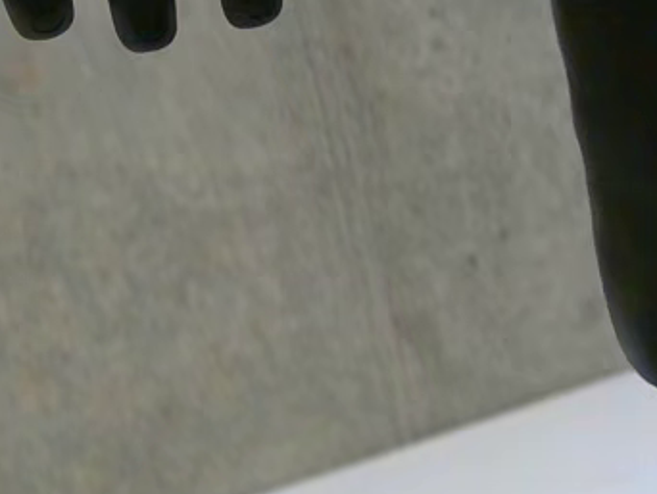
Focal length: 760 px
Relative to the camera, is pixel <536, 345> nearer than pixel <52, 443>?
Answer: no
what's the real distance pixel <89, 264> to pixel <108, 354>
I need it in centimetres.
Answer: around 7.8 centimetres
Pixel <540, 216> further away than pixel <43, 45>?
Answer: yes
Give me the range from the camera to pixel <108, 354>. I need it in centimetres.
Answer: around 62.4 centimetres
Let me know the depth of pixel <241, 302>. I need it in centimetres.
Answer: around 65.4 centimetres
